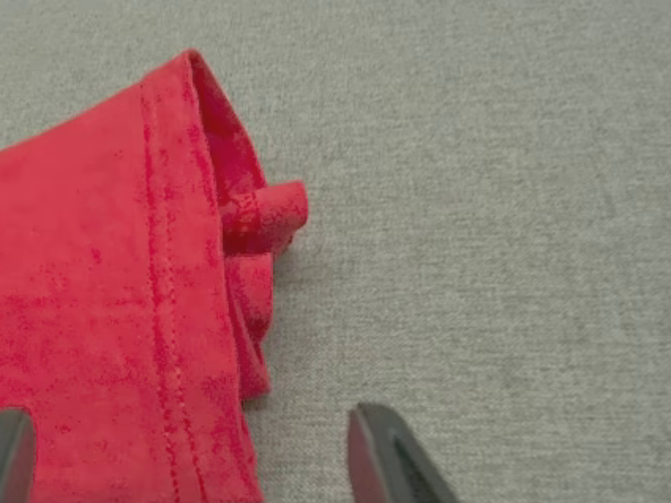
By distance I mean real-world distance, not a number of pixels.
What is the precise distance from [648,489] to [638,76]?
141 millimetres

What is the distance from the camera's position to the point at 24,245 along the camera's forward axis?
171mm

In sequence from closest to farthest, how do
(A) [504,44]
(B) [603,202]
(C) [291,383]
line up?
(C) [291,383] < (B) [603,202] < (A) [504,44]

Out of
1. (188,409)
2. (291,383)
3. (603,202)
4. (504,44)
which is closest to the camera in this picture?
(188,409)

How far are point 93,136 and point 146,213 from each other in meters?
0.034

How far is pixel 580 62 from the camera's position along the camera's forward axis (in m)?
0.266

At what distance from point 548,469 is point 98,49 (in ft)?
0.764

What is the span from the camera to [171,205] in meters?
0.170

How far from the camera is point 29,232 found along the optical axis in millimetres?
174

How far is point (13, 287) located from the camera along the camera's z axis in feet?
0.531

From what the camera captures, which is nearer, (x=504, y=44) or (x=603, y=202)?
(x=603, y=202)

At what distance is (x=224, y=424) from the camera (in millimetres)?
147

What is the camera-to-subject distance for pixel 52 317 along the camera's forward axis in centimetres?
15.7

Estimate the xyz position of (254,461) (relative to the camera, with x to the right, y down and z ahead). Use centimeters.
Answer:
(-1.6, 4.2, 15.3)

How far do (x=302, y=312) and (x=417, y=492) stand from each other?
105mm

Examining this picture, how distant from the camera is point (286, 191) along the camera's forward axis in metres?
0.181

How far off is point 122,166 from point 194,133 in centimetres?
1.9

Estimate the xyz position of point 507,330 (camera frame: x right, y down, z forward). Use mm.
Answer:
(39, 19, 188)

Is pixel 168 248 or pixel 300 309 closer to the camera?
pixel 168 248

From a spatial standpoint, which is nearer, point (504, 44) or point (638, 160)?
point (638, 160)

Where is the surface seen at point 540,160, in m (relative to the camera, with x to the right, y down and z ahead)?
(0.054, -0.024, 0.231)

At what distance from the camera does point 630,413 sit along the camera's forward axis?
0.562 feet

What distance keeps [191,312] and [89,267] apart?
2.7 centimetres
